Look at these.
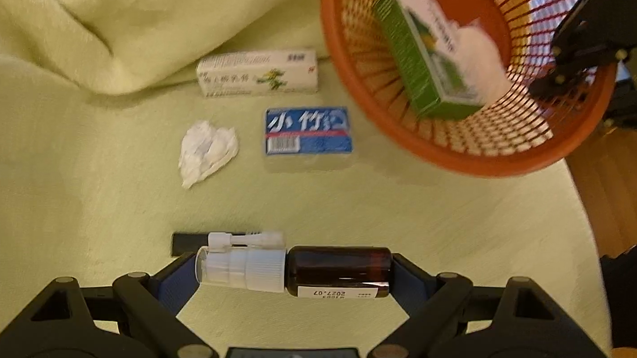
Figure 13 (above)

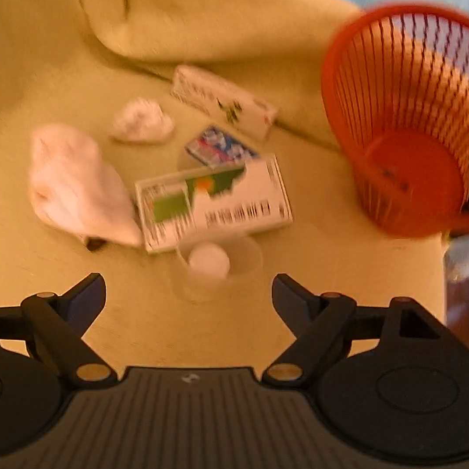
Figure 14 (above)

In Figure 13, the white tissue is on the left.
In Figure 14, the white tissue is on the left.
